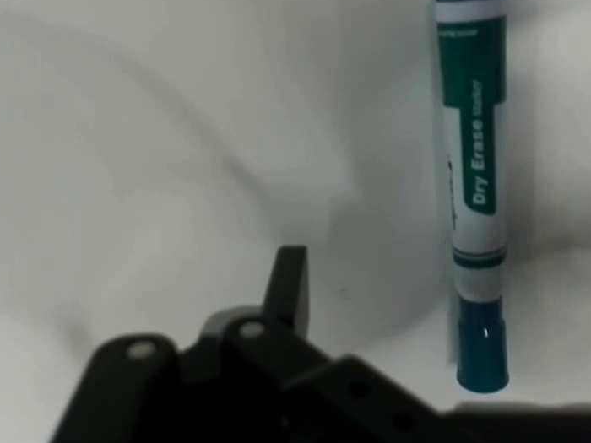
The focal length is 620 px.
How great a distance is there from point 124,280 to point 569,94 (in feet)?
0.530

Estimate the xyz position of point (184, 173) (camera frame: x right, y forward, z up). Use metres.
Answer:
(-0.036, 0.207, 0.016)

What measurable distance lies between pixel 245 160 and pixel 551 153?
9.7cm

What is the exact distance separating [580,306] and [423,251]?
58 millimetres

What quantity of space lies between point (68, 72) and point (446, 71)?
116mm

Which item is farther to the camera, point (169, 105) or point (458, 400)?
point (458, 400)

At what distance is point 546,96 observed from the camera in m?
0.180

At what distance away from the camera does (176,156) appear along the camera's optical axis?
0.204m

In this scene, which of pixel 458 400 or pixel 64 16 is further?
pixel 458 400

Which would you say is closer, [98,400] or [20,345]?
[98,400]

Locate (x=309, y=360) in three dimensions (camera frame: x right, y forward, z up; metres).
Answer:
(0.003, 0.107, -0.024)

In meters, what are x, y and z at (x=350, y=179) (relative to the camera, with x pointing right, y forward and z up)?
(0.018, 0.199, 0.014)

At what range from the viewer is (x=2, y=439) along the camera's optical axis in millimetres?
265

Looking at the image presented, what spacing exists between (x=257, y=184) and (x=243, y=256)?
2.8 centimetres

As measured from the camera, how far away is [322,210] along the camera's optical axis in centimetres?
20.5

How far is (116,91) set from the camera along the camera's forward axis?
0.198 m

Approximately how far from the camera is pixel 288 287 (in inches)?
5.29

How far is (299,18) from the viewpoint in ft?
0.595

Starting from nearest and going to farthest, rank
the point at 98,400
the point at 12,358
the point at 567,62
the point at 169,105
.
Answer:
1. the point at 98,400
2. the point at 567,62
3. the point at 169,105
4. the point at 12,358

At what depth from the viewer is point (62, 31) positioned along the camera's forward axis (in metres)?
0.193

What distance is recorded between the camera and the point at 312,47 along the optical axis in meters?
0.184

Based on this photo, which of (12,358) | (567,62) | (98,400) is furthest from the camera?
(12,358)

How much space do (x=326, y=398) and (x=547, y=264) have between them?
0.454ft
